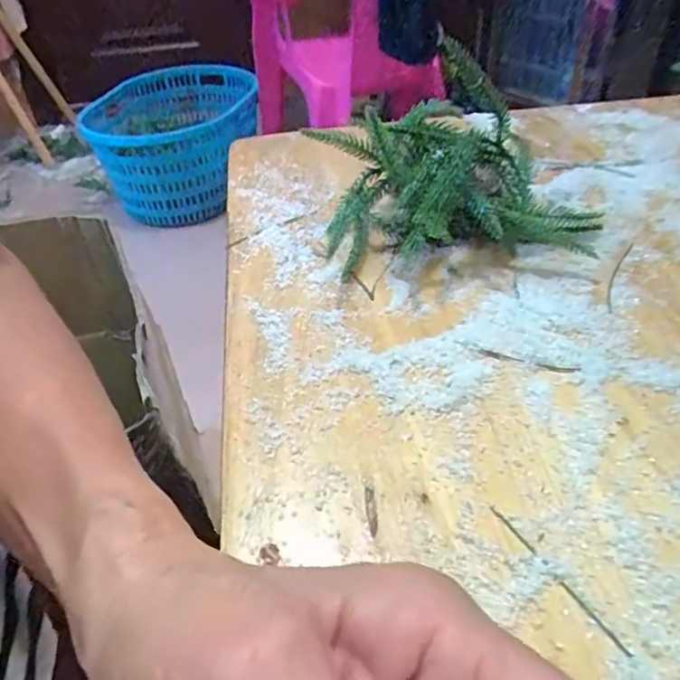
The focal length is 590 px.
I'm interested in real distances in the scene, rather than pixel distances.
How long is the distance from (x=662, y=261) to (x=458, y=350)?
0.150 m

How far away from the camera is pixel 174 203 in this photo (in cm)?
180.5

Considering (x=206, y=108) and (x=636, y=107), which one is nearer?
(x=636, y=107)

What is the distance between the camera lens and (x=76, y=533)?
16.8cm

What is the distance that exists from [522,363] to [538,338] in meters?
0.019

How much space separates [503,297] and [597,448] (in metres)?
0.102

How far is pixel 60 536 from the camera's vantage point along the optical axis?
0.567 ft

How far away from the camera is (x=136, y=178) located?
5.772 feet

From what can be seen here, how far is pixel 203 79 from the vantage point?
2074mm

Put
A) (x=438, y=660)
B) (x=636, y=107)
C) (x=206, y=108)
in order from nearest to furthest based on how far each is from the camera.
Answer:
(x=438, y=660) < (x=636, y=107) < (x=206, y=108)

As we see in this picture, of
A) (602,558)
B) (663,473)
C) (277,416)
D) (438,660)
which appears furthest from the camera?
(277,416)

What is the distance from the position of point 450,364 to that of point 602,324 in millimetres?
85

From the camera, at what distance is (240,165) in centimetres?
46.4

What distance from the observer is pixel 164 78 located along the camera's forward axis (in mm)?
2125

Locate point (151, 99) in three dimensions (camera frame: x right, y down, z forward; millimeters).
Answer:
(-691, -883, 2174)

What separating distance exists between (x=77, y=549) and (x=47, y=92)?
264.8 cm

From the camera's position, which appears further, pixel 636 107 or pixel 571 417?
pixel 636 107

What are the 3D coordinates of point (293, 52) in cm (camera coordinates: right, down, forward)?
(-13.4, -82.6, 170.5)

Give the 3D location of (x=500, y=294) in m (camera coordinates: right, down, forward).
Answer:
(0.088, -0.025, 0.324)

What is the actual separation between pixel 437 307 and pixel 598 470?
120mm

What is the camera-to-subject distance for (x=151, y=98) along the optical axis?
7.129 feet

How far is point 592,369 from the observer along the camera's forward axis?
277mm

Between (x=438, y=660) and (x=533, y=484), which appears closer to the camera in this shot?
(x=438, y=660)
